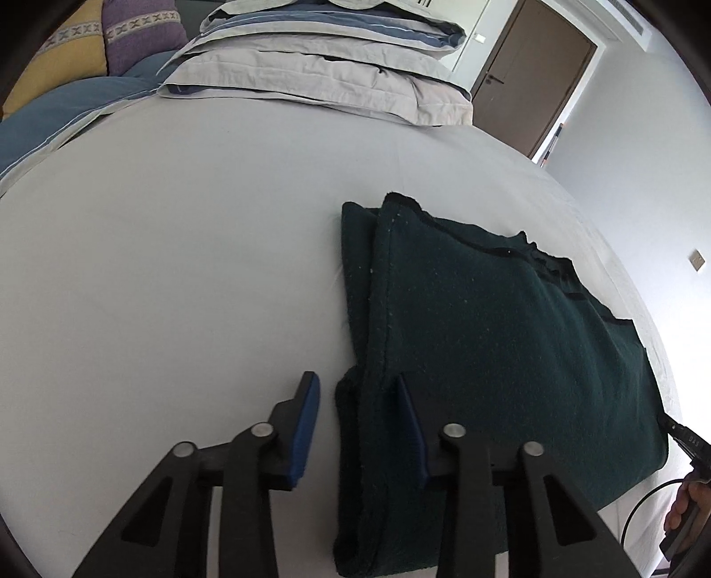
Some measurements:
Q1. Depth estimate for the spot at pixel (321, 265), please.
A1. Approximately 17.4 centimetres.

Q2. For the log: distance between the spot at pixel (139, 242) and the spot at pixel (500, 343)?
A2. Approximately 25.0 centimetres.

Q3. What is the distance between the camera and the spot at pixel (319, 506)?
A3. Approximately 9.2 centimetres.

